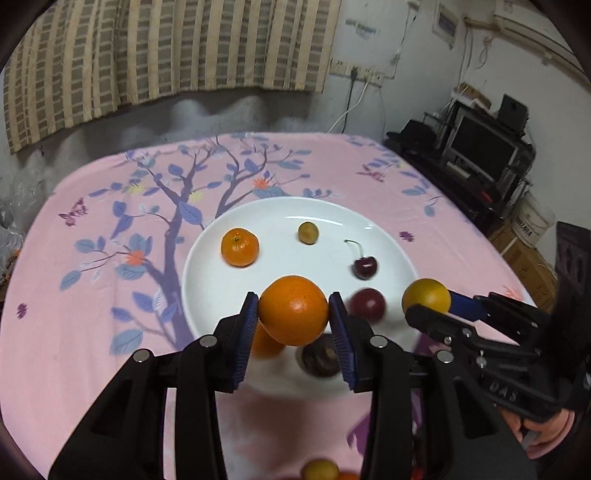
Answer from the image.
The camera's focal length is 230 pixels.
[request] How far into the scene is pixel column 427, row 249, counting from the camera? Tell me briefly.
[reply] Its depth is about 32.3 cm.
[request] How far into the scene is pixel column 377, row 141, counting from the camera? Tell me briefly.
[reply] Its depth is about 117.5 cm.
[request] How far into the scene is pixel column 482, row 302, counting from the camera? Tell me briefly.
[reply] Its depth is about 13.0 cm.
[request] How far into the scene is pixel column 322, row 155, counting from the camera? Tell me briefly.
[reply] Its depth is about 49.5 cm.
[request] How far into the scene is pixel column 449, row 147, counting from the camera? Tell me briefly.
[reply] Its depth is about 114.6 cm.
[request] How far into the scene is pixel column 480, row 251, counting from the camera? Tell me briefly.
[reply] Its depth is about 33.1 cm.
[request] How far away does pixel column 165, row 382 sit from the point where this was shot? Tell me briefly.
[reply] Maybe 6.4 cm.
